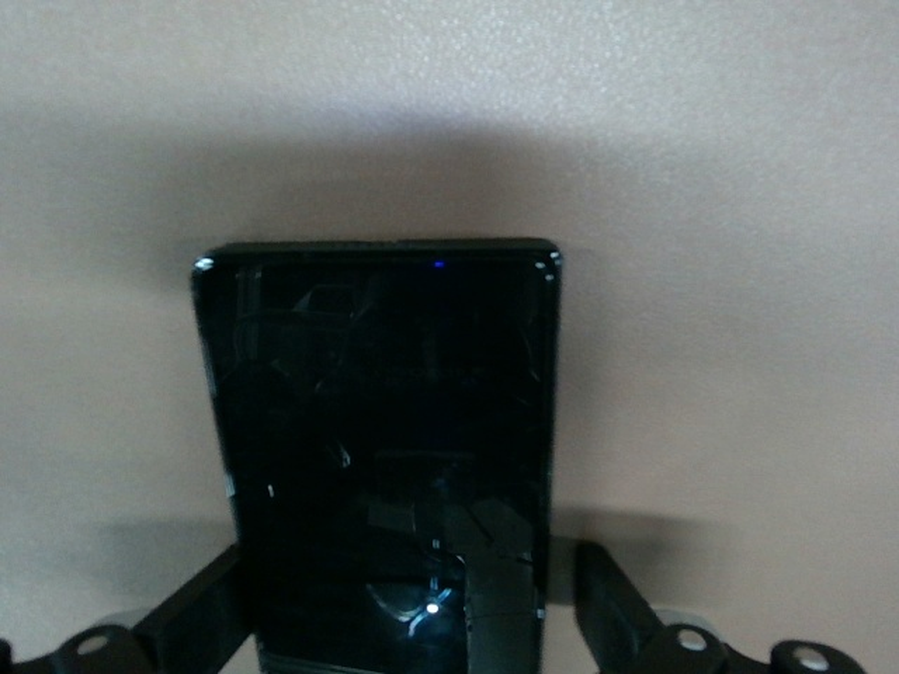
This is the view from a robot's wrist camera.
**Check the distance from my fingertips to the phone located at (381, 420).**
70 mm

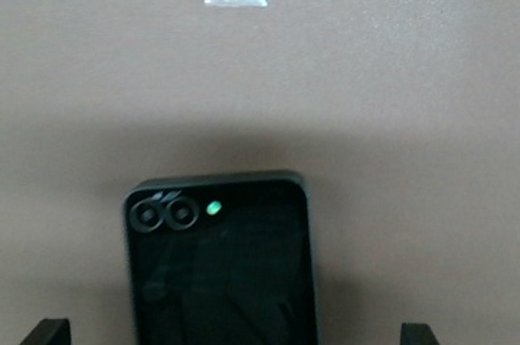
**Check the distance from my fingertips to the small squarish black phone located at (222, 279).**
45 mm

